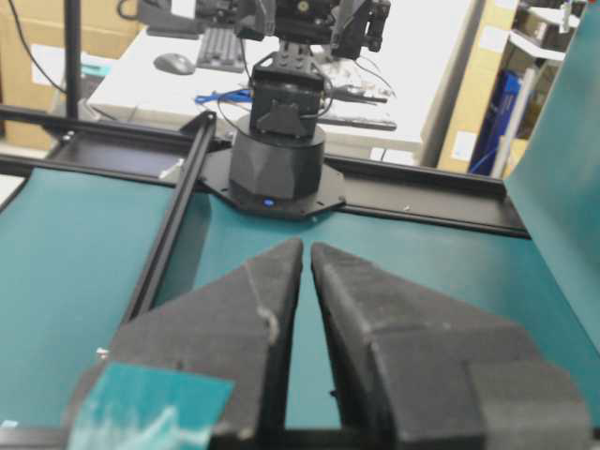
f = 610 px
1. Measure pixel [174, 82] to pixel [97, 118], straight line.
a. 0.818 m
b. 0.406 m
b
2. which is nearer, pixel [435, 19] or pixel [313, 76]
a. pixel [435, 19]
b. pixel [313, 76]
b
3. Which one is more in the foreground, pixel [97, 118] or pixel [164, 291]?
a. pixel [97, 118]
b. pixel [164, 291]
b
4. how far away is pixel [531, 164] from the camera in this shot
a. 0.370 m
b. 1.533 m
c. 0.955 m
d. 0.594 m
c
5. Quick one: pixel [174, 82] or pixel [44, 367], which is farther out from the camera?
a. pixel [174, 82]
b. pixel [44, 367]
a
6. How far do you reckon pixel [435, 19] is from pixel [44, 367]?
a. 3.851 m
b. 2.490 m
b
